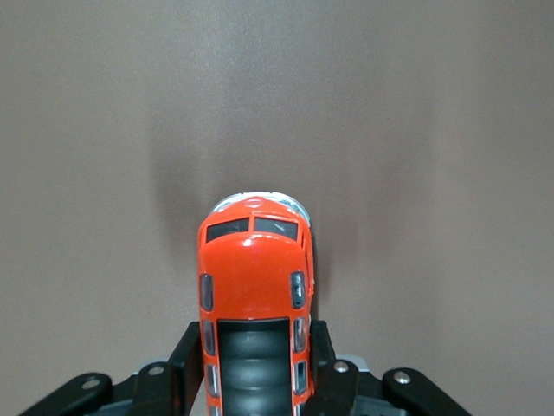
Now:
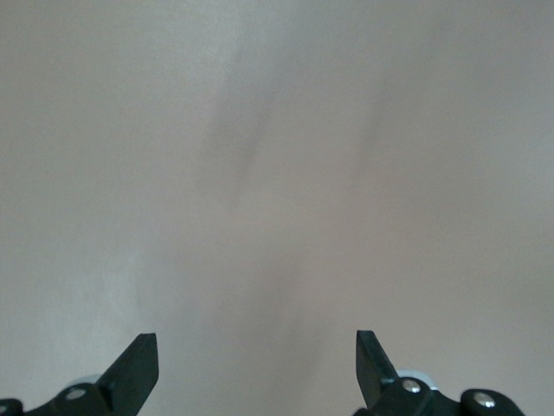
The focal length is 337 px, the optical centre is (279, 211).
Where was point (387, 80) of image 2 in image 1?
out of view
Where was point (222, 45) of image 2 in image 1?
out of view
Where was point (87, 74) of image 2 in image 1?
[19, 69]
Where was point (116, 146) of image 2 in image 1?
[95, 157]
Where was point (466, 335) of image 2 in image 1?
out of view
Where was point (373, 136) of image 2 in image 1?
out of view
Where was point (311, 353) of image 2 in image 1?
[500, 376]
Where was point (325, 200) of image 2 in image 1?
[439, 120]
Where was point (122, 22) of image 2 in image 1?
out of view
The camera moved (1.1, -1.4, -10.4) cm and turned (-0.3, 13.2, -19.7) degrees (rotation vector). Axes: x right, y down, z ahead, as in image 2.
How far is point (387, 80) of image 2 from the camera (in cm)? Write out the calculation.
Match in image 1: out of view, so can't triangulate
Depth by eye ≈ 27.1 cm
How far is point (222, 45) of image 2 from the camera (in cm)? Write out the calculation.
Match in image 1: out of view, so can't triangulate
Depth by eye ≈ 24.1 cm
